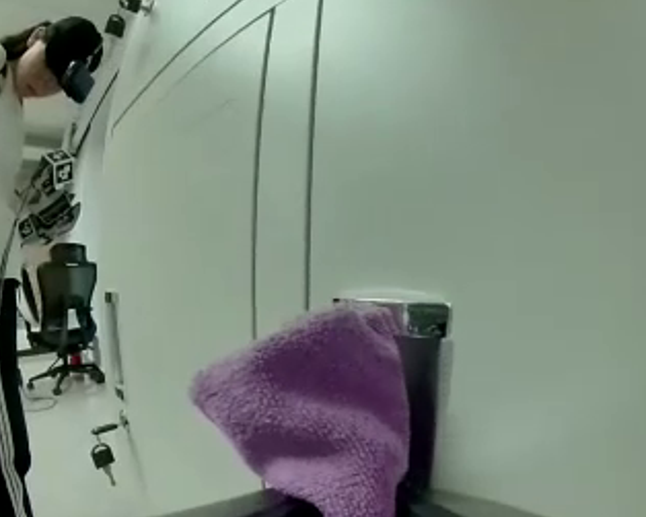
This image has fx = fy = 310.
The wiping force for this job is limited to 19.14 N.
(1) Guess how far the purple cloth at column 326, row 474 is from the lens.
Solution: roughly 7 cm
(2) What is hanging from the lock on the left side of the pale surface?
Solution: A set of keys
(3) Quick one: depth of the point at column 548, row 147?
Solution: roughly 7 cm
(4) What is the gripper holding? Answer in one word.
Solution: Cloth
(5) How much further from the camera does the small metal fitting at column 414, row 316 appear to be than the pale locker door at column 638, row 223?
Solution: roughly 4 cm
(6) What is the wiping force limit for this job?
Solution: 19.14 N
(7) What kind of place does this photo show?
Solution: It shows an indoor room like an office or lab, with a large pale cabinet close to the camera.
